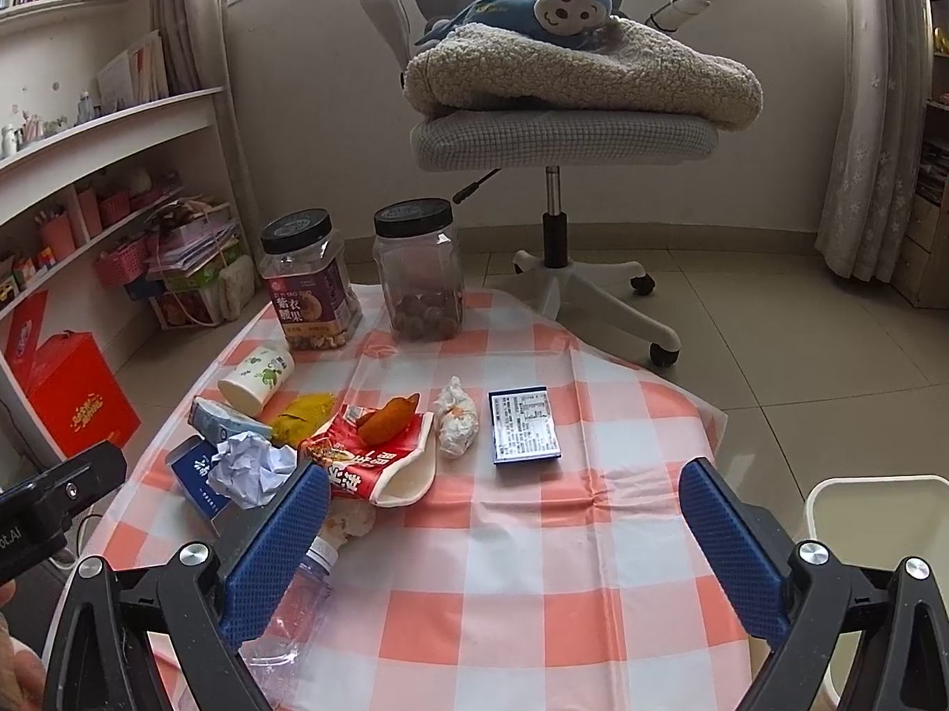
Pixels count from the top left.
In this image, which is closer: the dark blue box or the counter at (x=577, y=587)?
The counter
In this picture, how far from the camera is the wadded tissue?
Roughly 0.377 m
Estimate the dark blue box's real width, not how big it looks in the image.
Roughly 0.056 m
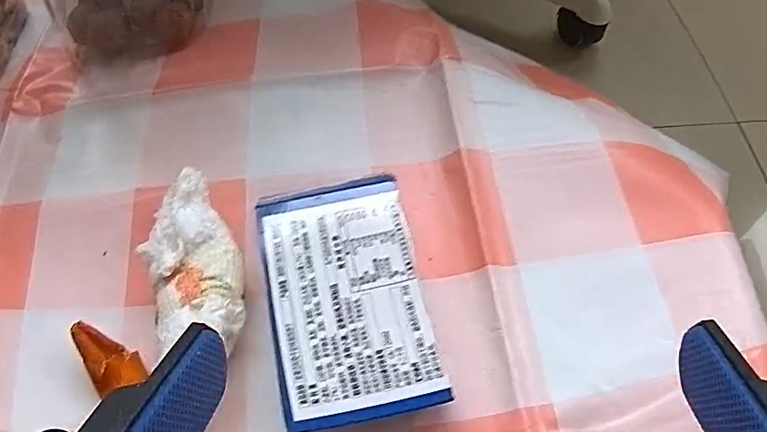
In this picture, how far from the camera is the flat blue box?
Roughly 0.191 m
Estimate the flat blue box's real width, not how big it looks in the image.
Roughly 0.055 m
